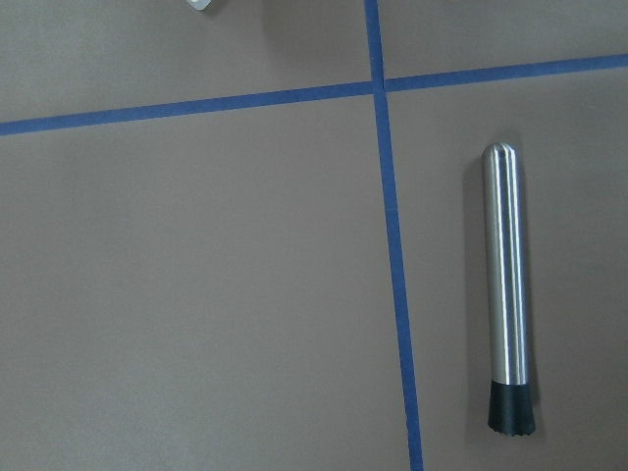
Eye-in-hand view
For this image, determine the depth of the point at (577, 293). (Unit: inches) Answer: I'd say 14 in.
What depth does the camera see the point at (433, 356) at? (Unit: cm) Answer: 35 cm.
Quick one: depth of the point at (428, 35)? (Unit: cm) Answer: It's roughly 34 cm from the lens.
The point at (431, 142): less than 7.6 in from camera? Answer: no
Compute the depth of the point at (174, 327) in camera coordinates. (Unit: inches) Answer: Roughly 14 in from the viewpoint.
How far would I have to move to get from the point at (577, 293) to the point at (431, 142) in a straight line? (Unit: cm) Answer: My estimate is 16 cm.
